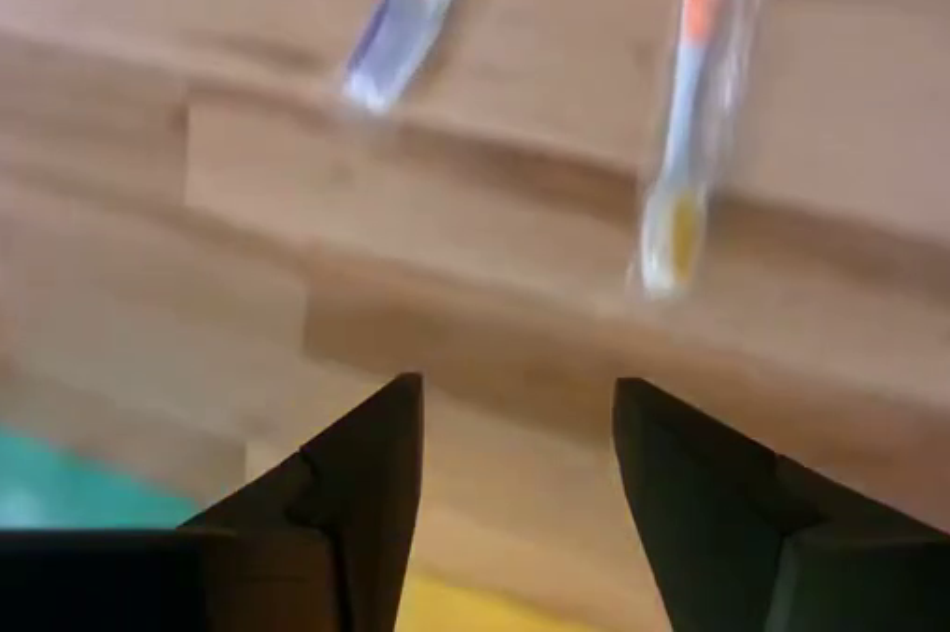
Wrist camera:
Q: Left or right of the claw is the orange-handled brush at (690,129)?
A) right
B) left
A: A) right
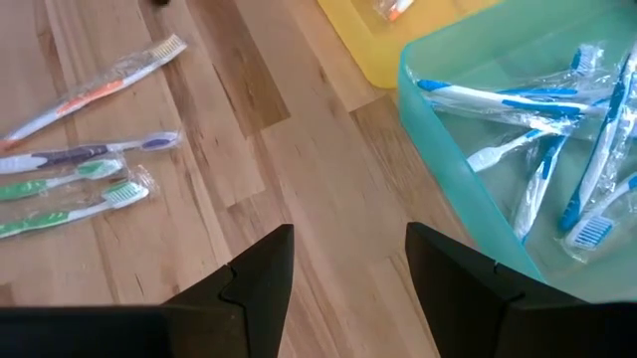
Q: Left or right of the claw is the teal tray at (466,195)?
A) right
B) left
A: A) right
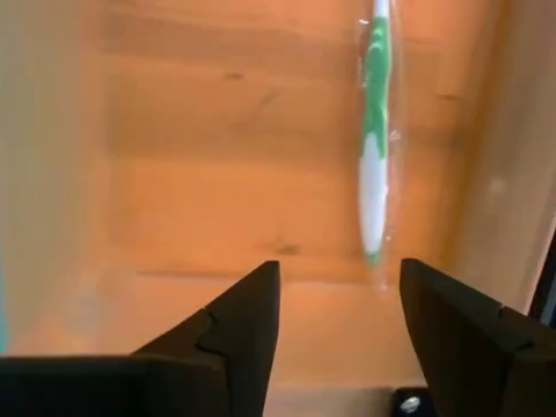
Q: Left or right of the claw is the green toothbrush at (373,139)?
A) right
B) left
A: A) right
